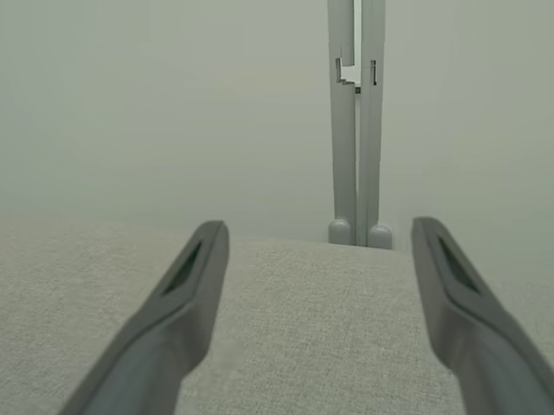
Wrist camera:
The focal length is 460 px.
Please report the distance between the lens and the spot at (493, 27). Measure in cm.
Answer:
57.2 cm
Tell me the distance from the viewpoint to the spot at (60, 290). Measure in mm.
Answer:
398 mm
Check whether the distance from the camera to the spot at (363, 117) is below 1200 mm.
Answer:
Yes
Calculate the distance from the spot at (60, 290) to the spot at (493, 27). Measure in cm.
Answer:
58.1 cm
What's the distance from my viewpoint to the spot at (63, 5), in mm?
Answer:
778 mm
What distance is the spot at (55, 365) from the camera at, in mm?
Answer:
314 mm
